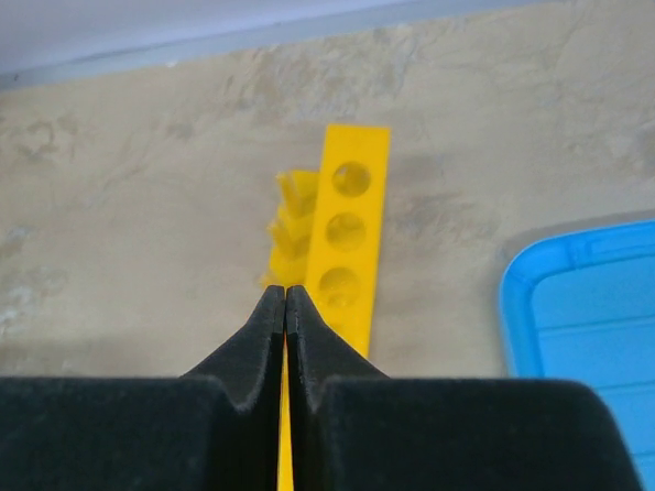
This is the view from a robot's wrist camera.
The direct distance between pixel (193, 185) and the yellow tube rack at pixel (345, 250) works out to 17 centimeters.
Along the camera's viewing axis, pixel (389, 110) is 39 centimeters out.
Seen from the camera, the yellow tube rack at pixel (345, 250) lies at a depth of 27 centimeters.
